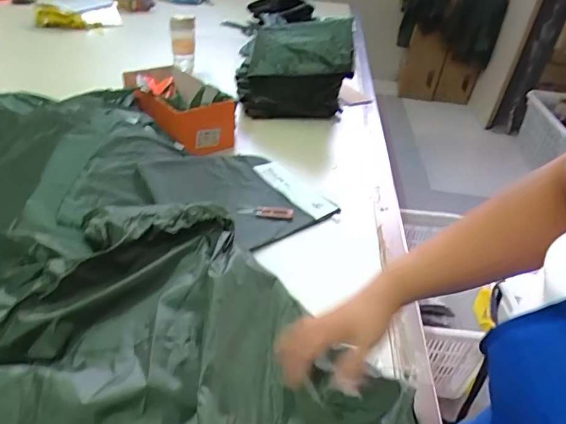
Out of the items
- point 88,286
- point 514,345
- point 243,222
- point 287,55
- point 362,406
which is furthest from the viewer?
point 287,55

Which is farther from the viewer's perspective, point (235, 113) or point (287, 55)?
point (287, 55)

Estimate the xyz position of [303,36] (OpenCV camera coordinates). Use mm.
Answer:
(59, -514, 1230)

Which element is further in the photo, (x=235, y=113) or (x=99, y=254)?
(x=235, y=113)

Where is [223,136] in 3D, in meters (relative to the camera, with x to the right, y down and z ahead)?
(-0.164, -0.209, 1.145)

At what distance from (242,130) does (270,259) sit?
1.248ft

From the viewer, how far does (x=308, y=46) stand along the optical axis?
4.088 feet

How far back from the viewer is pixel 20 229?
2.032 feet

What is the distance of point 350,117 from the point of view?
1.389 meters

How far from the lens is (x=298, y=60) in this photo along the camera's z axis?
1.254m

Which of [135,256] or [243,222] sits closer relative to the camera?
[135,256]

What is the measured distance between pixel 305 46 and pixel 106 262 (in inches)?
36.44

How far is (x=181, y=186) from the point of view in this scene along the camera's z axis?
0.793 m

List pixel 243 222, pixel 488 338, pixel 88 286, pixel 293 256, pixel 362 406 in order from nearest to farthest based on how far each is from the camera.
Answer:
pixel 488 338, pixel 362 406, pixel 88 286, pixel 243 222, pixel 293 256

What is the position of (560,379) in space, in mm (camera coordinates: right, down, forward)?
(125, 76, 195)

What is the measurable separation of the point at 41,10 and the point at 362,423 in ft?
5.705

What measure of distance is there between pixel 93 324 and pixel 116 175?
285 millimetres

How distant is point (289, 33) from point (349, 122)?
1.114ft

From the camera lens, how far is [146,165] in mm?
765

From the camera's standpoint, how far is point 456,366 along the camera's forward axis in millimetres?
1365

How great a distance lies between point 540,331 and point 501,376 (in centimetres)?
3.5

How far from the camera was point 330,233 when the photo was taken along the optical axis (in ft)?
3.369

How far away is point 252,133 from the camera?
118.1 centimetres
